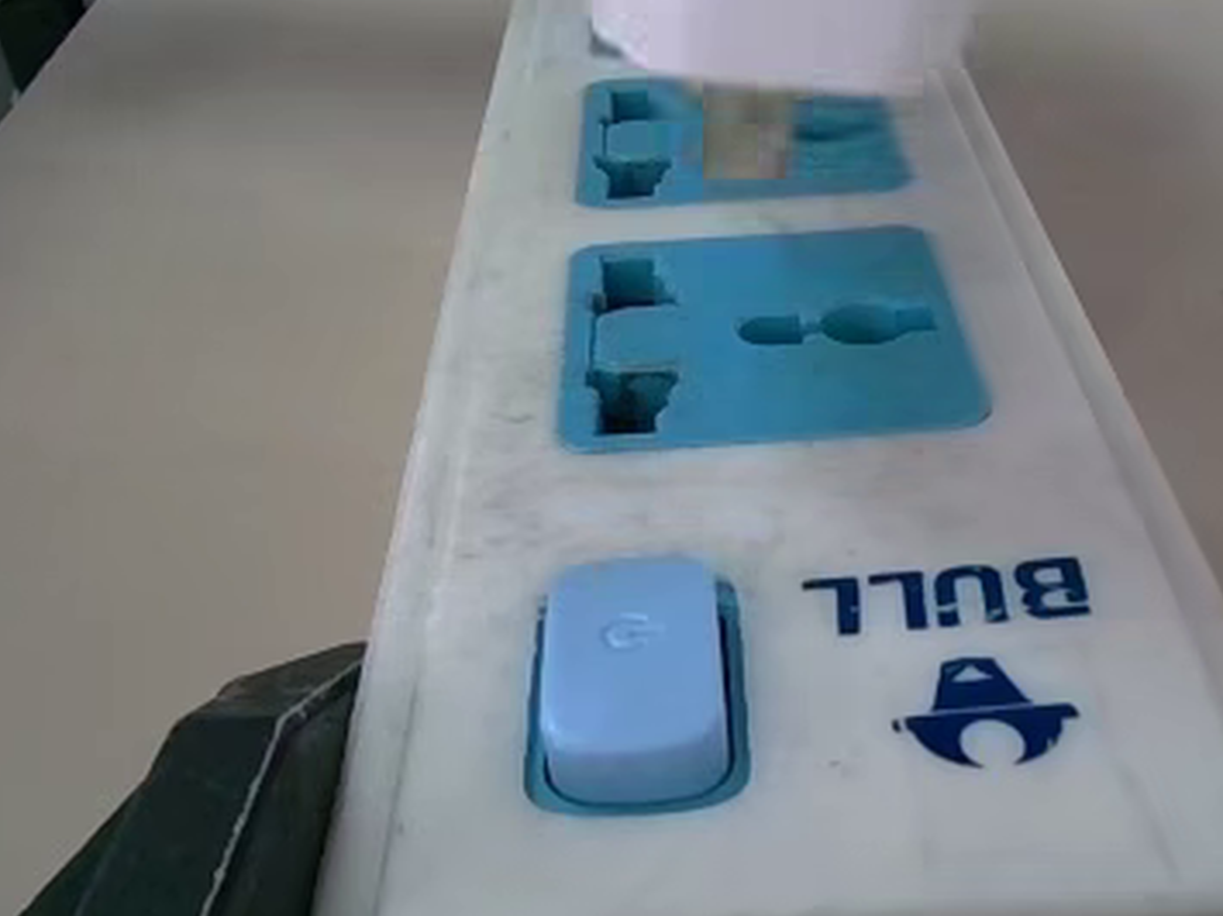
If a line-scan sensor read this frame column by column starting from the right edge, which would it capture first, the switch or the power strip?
the power strip
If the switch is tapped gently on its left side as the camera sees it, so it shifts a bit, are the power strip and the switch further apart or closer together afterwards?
closer together
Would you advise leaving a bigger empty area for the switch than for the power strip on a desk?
no
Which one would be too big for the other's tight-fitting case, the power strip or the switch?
the power strip
